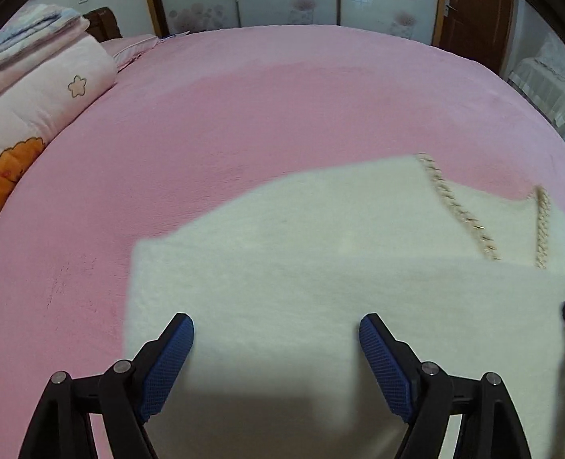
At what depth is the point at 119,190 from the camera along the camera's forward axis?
0.201 metres

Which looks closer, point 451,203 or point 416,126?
point 451,203

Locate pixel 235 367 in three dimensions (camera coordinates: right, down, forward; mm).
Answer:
(-23, 67, 106)

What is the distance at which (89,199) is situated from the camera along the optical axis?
0.200 metres

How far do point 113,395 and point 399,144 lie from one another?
274mm

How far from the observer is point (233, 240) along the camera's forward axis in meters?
0.144

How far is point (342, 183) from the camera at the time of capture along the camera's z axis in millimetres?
167

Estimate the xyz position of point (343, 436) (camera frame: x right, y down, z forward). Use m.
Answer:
(0.031, 0.098, 0.086)

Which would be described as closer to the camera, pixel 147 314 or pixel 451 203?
pixel 147 314

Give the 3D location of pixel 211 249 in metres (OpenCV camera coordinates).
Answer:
(-0.042, 0.011, 0.142)

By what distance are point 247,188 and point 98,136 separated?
1.012 feet

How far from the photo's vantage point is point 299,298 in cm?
12.1

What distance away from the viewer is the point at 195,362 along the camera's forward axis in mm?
108

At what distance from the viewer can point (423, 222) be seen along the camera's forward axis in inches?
5.75

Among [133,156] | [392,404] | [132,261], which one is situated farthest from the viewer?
[133,156]

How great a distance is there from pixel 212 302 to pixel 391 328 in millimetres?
94

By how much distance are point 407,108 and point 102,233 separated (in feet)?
1.226

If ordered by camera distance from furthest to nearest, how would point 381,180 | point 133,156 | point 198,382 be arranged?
point 133,156
point 381,180
point 198,382

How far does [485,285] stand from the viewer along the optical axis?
11.7 cm

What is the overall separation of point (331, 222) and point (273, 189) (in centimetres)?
4.6

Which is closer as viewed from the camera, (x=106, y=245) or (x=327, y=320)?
(x=327, y=320)

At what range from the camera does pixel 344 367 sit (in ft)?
0.337

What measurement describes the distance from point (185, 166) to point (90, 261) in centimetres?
11.9
